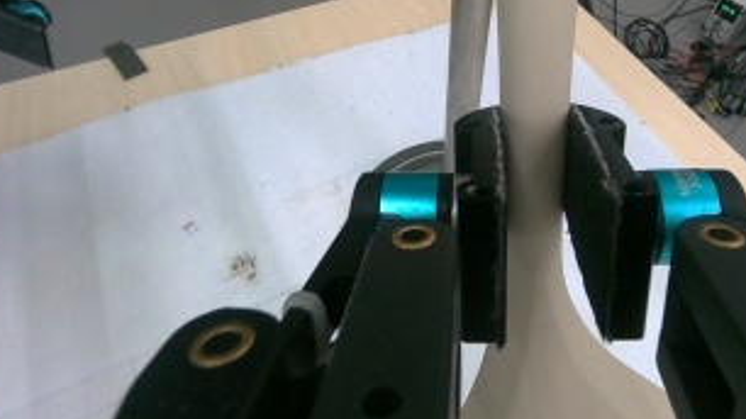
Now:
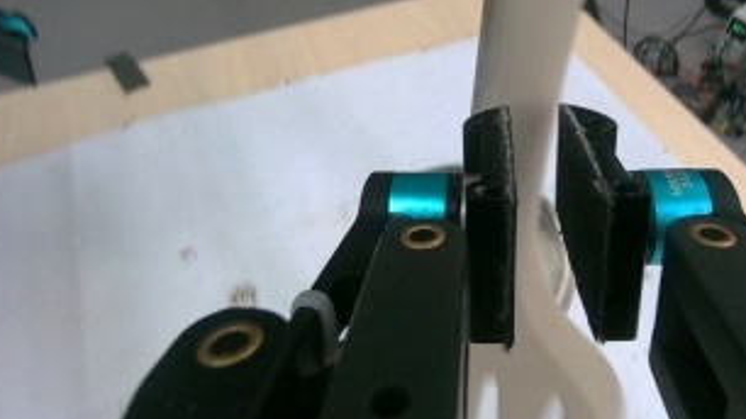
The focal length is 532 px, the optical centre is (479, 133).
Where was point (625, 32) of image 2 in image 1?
[615, 15]
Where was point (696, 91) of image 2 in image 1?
[685, 71]
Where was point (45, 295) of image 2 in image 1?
[58, 267]
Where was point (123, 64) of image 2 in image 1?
[121, 52]
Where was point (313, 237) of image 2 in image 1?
[308, 209]
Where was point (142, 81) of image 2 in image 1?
[140, 68]
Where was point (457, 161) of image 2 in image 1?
[443, 137]
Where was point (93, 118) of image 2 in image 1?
[95, 103]
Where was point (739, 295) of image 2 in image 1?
on the gripper
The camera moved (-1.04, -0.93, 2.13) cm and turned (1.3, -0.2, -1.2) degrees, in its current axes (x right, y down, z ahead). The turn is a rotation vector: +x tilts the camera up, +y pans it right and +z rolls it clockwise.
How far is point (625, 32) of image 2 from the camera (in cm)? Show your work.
In image 1: (615, 15)
Lens distortion: small
Corrected for the turn = (615, 15) rotated by (-1.3, 0.2, 1.2) degrees = (619, 30)
Parallax in x = 619 - 625 = -6 px, too small to triangulate
Depth by eye ≈ 164.9 cm
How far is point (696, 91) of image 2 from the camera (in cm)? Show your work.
In image 1: (685, 71)
Lens distortion: small
Corrected for the turn = (685, 71) rotated by (-1.3, 0.2, 1.2) degrees = (688, 87)
Parallax in x = 688 - 696 = -8 px, too small to triangulate
Depth by eye ≈ 146.9 cm
